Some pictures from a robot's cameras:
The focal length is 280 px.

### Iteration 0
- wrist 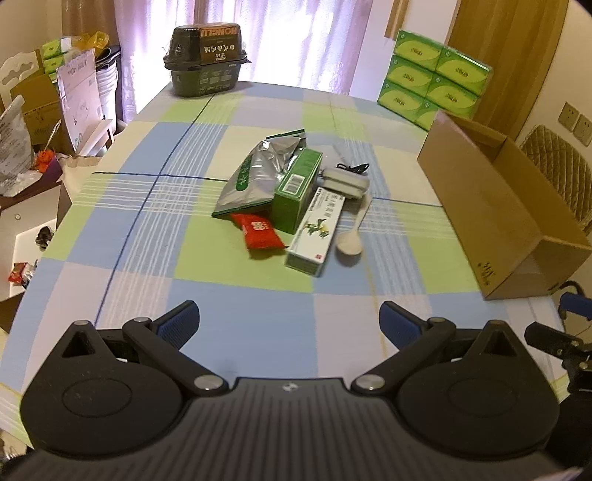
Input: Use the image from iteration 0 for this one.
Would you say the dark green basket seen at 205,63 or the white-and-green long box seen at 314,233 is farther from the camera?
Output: the dark green basket
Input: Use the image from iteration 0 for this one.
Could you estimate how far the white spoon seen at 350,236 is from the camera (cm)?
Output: about 33.6 cm

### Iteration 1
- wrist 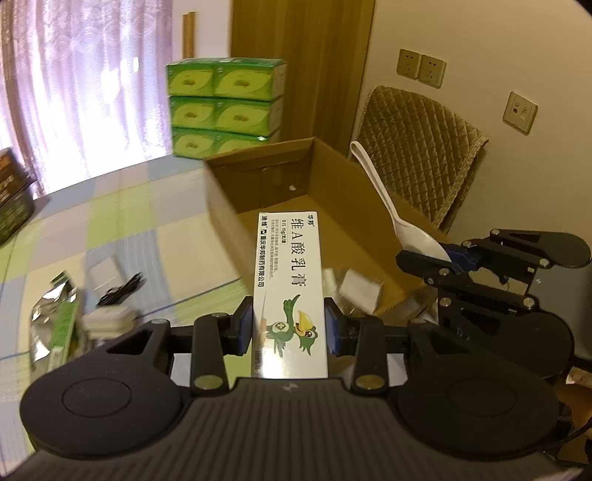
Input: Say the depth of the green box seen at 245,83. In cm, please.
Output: about 49.9 cm
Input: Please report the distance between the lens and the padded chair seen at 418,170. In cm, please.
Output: about 73.7 cm
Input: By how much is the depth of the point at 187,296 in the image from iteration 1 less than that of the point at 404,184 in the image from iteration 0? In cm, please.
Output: 8.7 cm
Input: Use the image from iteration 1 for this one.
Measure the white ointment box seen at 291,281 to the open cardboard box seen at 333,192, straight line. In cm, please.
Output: about 36.7 cm
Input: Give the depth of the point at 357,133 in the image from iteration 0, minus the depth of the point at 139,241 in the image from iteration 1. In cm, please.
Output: 11.9 cm
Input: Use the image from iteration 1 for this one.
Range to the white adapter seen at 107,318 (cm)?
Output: about 26.8 cm
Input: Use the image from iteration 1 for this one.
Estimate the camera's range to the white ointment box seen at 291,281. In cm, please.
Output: about 14.6 cm
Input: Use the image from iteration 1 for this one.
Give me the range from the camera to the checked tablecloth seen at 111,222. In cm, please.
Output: about 46.0 cm
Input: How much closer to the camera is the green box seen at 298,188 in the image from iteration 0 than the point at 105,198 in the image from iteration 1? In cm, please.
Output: 20.4 cm
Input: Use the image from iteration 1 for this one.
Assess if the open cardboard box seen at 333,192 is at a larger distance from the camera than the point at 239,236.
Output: yes
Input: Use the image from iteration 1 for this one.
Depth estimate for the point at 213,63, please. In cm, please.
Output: about 48.5 cm
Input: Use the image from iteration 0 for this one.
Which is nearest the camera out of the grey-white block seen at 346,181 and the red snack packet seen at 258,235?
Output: the red snack packet
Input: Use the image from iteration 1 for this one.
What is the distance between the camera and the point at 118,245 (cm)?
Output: about 42.0 cm
